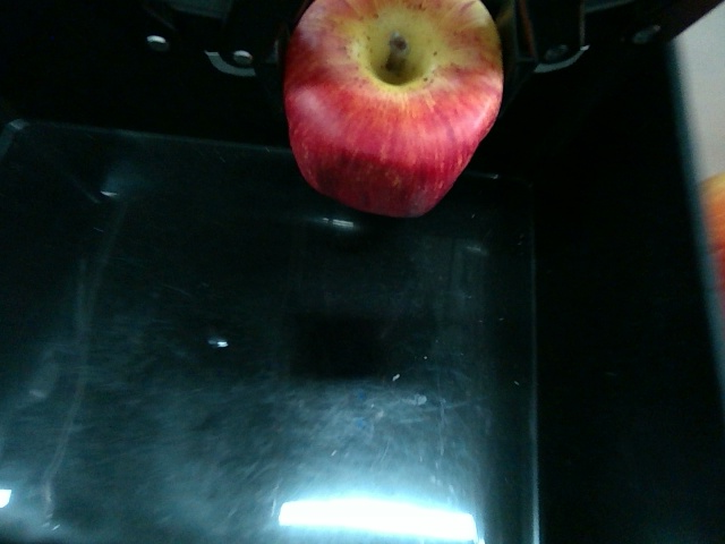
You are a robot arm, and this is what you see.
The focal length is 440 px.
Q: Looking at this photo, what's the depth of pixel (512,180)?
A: Depth: 0.247 metres.
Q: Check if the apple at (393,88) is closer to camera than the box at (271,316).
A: Yes.
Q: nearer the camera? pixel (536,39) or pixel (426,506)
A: That would be pixel (536,39).
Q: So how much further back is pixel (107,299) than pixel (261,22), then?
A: Just about 0.127 metres.
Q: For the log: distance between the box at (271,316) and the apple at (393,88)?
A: Looks like 0.135 metres.
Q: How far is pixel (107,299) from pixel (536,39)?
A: I'd say 0.218 metres.
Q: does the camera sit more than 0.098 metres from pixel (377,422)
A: Yes.
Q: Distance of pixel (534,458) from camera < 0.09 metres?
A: No.
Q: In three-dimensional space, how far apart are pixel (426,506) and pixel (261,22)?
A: Estimated: 0.188 metres.
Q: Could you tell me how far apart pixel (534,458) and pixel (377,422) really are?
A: Somewhere around 0.072 metres.
